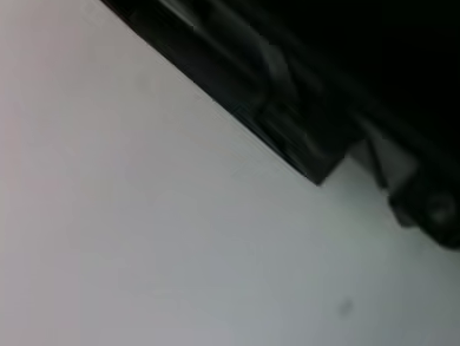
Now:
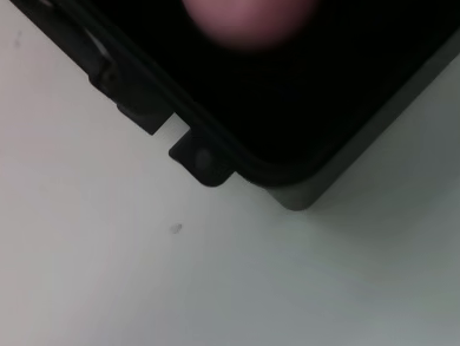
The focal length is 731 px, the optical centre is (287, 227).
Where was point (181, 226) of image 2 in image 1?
[350, 301]
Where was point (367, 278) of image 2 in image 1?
out of view
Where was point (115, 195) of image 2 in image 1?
[263, 263]
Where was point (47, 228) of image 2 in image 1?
[180, 308]
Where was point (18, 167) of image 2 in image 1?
[143, 232]
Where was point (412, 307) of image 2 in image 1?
out of view
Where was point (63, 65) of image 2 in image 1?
[195, 106]
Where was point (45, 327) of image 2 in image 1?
out of view
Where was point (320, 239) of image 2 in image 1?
out of view
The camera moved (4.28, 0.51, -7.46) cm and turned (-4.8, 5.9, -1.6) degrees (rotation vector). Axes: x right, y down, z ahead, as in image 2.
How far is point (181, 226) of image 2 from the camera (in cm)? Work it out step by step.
In image 1: (350, 301)
Lens distortion: small
Corrected for the turn = (350, 301) rotated by (4.8, -5.9, 1.6) degrees = (273, 240)
Parallax in x = 273 - 181 = 92 px
Pixels from centre = 273 - 287 = -14 px
Depth = (focal length × move right - pixels from centre × move ahead) / parallax = (731 × 4.28 - (-14) × (-7.46)) / 92 = (3128.68 - 104.44) / 92 = 3024.24 / 92 = 32.9 cm
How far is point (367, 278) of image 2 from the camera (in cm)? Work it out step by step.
In image 1: out of view, so can't triangulate
Estimated depth ≈ 31.4 cm
